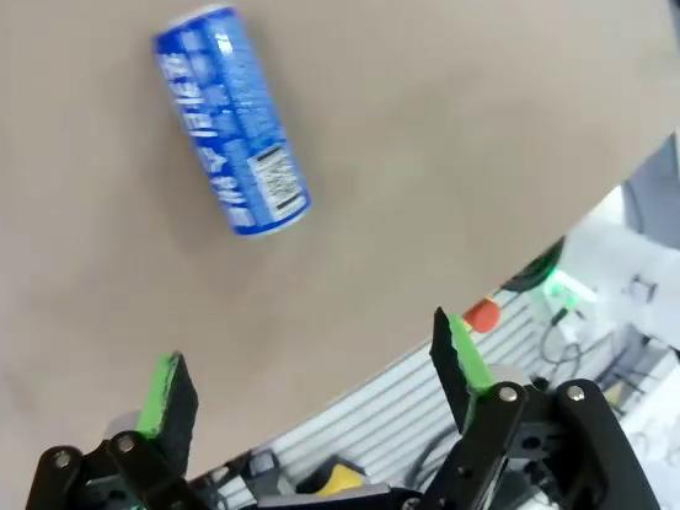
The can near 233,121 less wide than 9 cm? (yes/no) Yes.
